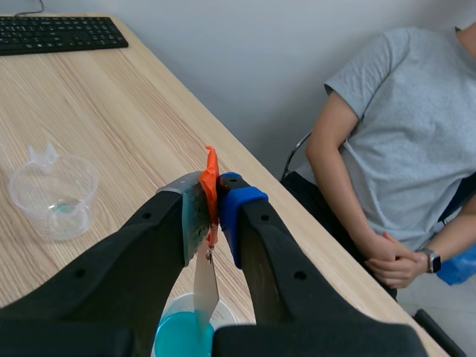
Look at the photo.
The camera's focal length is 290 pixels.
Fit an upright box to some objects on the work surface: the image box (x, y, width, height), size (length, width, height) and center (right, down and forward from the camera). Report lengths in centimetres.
clear plastic cup: [8, 143, 90, 97], [9.6, 9.6, 9.2], [-23.2, 2.8, 38.2] cm

